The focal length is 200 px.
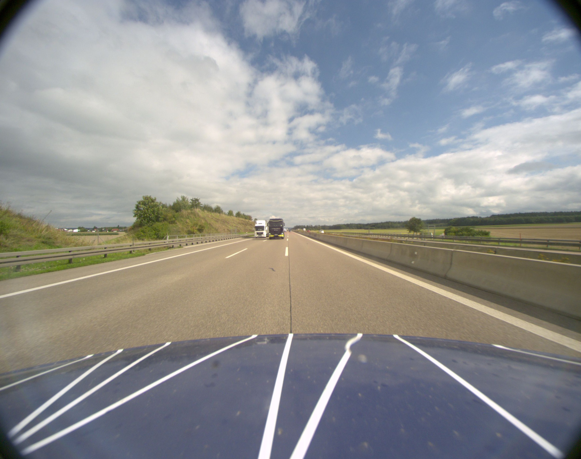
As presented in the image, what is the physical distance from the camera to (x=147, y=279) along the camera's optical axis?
759 cm

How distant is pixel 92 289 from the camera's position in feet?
21.0

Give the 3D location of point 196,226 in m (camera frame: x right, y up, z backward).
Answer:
(-21.94, 1.20, -46.96)

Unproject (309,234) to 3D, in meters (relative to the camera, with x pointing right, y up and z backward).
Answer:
(4.01, -0.67, -44.78)

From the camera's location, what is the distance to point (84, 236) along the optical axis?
17041mm

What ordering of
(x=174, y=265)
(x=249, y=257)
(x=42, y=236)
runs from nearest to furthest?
(x=174, y=265), (x=249, y=257), (x=42, y=236)

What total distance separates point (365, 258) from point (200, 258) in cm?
1020

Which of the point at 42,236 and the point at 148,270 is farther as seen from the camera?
the point at 42,236

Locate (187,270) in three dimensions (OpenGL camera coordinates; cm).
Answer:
(-466, -171, -914)

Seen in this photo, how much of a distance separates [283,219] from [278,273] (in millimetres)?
27548

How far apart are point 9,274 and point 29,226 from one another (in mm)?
6822

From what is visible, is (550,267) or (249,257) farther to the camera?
(249,257)

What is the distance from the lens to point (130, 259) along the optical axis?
13401mm

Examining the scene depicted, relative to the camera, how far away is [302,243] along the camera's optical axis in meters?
23.4

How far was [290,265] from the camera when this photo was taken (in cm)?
946

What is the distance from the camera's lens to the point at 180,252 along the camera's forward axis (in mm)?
17395

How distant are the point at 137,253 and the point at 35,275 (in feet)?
29.8

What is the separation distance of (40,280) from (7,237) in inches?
287

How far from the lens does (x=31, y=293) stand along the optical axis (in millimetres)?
6220

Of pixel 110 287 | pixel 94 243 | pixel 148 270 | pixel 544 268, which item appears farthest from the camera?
pixel 94 243

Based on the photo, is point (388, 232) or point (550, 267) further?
point (388, 232)

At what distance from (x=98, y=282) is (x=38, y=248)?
9.98m

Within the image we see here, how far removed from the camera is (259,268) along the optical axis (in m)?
9.06
